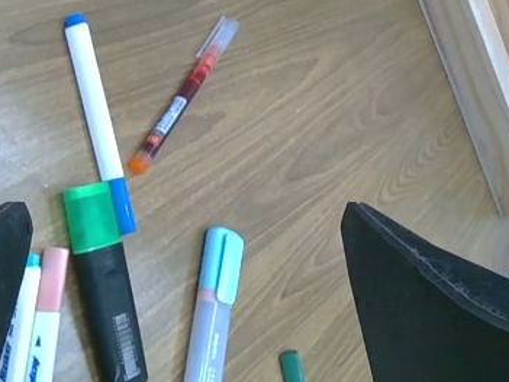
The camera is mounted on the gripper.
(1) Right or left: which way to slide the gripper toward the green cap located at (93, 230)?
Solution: left
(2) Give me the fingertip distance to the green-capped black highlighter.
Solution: 0.15 metres
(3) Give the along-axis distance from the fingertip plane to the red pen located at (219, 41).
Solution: 0.22 metres
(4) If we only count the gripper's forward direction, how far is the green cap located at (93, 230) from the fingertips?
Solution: 0.07 metres
